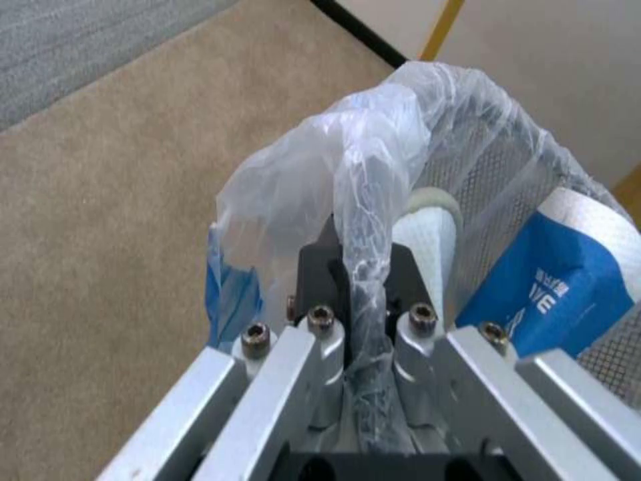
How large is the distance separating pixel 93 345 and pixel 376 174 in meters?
0.472

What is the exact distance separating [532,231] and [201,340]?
17.60 inches

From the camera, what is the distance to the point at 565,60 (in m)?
1.086

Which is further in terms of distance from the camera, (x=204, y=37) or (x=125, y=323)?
(x=204, y=37)

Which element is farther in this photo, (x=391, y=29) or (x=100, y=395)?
(x=391, y=29)

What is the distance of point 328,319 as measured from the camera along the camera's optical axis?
9.2 centimetres

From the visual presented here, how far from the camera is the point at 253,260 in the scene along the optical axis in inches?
6.85

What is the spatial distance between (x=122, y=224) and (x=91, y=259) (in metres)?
0.064

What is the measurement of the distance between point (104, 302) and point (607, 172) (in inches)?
61.00

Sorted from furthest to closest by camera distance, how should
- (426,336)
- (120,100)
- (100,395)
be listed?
(120,100) > (100,395) > (426,336)

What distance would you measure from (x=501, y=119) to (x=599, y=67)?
126.2cm

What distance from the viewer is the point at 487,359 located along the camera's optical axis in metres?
0.074

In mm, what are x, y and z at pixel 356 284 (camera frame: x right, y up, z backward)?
(11, -10, -101)

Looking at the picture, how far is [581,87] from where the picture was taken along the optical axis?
3.624 feet

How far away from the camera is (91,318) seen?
44.6 cm

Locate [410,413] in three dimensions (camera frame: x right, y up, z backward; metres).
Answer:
(0.026, -0.038, -0.096)

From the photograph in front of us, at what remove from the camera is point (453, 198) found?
191 mm

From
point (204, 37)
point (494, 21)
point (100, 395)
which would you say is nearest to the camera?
point (100, 395)

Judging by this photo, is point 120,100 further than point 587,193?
Yes

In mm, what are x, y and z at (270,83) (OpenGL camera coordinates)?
(-140, 323, -892)

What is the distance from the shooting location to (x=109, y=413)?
1.327ft

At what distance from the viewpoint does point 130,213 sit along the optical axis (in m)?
0.544
